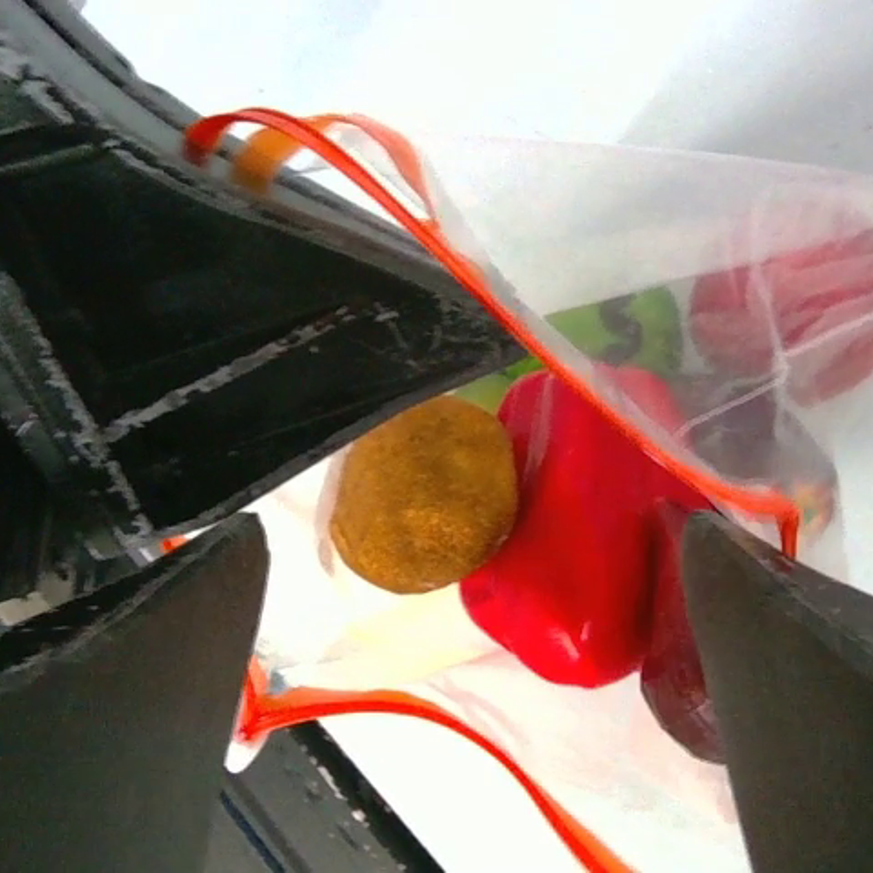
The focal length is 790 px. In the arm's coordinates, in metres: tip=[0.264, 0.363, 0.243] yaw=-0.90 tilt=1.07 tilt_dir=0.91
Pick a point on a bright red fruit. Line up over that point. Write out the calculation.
Bright red fruit: at (813, 299)
Going straight down, the gripper lands at: (558, 534)
Offset right in the image ~ 0.064 m
Offset up in the image ~ 0.103 m
Image right, in the arm's axes = (cos(yaw), sin(yaw)) = (cos(-0.90), sin(-0.90)) = (0.622, -0.783)
Image up, in the arm's axes = (-sin(yaw), cos(yaw)) = (0.783, 0.622)
Move = offset right * image right + offset up * image up = 0.064 * (0.622, -0.783) + 0.103 * (0.783, 0.622) = (0.120, 0.014) m
Goal = tip + move = (0.264, 0.363) + (0.120, 0.014) = (0.384, 0.377) m
Distance to move = sqrt(0.120**2 + 0.014**2) = 0.121 m
Lined up to begin with (within 0.02 m)? 0.121 >= 0.02, so no
